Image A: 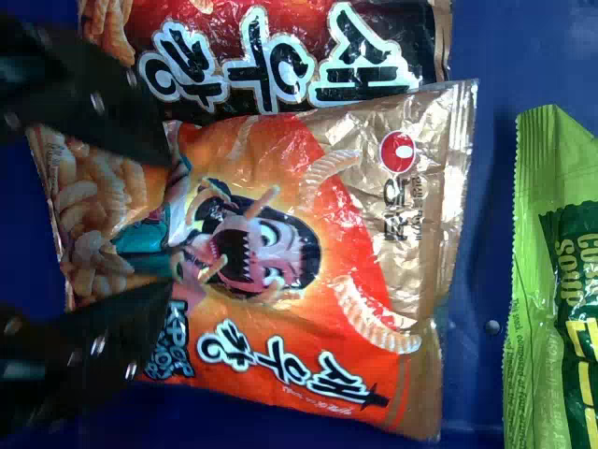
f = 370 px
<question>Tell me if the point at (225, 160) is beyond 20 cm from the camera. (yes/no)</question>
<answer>No.</answer>
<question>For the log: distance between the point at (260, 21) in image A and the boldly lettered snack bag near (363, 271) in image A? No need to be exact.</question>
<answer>12 cm.</answer>
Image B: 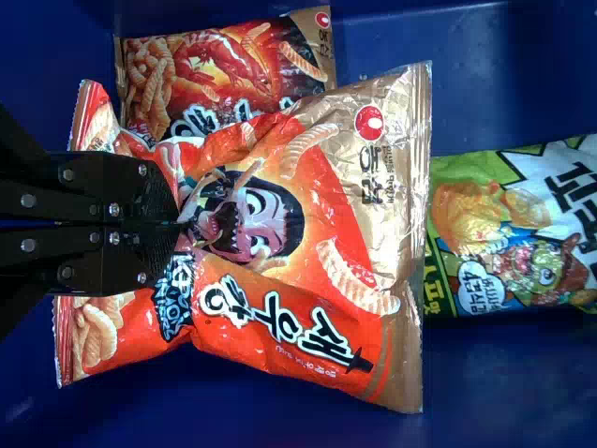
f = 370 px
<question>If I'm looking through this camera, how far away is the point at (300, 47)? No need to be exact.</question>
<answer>23 cm.</answer>
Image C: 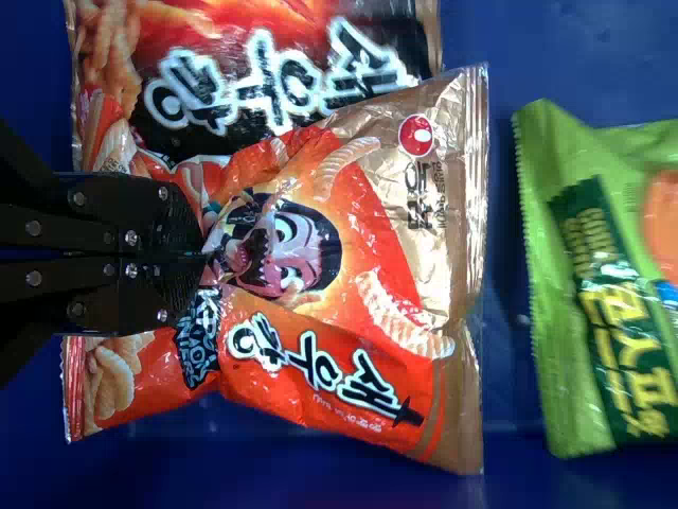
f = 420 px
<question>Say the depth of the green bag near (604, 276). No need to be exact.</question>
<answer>18 cm.</answer>
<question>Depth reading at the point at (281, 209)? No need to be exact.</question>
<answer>16 cm.</answer>
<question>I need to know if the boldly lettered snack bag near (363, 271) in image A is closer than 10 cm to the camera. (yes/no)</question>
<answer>No.</answer>
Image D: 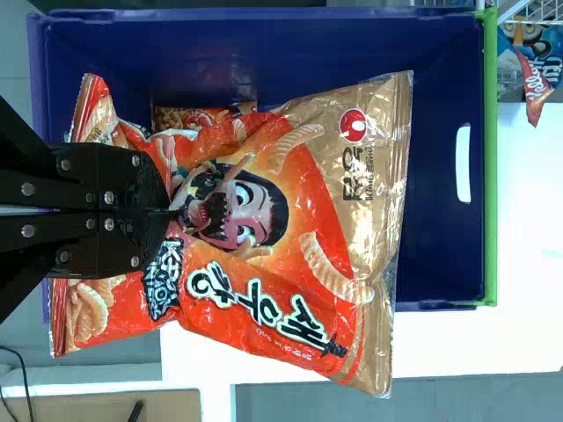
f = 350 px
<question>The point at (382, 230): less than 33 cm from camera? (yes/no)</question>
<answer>Yes.</answer>
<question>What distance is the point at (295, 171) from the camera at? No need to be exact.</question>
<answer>16 cm.</answer>
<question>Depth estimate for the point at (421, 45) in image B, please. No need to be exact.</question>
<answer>26 cm.</answer>
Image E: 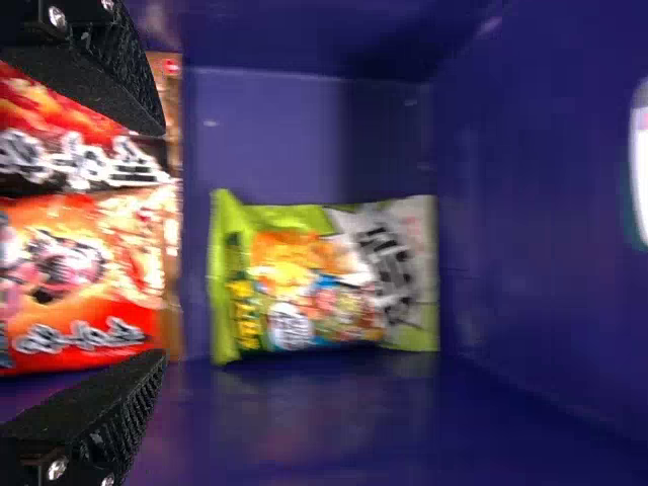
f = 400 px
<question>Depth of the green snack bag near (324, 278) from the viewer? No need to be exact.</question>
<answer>38 cm.</answer>
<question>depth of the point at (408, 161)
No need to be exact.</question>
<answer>45 cm.</answer>
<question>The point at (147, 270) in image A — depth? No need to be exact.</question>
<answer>17 cm.</answer>
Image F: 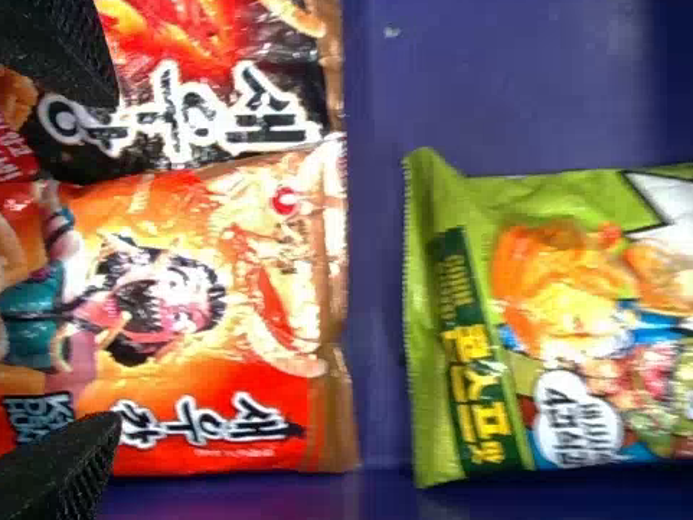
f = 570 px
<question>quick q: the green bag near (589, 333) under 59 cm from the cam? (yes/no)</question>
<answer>Yes.</answer>
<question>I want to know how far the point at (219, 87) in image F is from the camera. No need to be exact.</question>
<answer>28 cm.</answer>
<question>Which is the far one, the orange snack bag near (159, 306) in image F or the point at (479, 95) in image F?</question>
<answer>The point at (479, 95) in image F.</answer>
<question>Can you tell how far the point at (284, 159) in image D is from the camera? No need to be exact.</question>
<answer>16 cm.</answer>
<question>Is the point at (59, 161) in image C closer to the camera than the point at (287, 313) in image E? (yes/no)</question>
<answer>Yes.</answer>
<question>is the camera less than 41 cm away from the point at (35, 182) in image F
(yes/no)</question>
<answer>Yes.</answer>
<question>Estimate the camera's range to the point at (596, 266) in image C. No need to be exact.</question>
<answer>18 cm.</answer>
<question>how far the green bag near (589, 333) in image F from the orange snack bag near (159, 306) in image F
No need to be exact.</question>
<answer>20 cm.</answer>
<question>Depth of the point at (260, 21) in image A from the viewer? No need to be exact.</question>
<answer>16 cm.</answer>
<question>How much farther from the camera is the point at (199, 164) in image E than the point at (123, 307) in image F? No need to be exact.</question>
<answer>14 cm.</answer>
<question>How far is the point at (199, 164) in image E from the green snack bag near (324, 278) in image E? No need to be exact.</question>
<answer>17 cm.</answer>
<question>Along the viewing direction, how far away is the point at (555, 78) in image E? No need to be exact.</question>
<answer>28 cm.</answer>
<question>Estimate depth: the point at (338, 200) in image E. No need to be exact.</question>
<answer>44 cm.</answer>
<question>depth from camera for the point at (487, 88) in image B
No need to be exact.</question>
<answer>26 cm.</answer>
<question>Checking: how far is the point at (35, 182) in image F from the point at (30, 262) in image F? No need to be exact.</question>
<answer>5 cm.</answer>
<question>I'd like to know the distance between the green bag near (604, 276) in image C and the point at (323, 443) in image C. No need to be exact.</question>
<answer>16 cm.</answer>
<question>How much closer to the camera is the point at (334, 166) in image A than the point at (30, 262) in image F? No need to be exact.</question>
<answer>11 cm.</answer>
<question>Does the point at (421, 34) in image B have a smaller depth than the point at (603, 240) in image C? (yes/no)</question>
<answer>No.</answer>
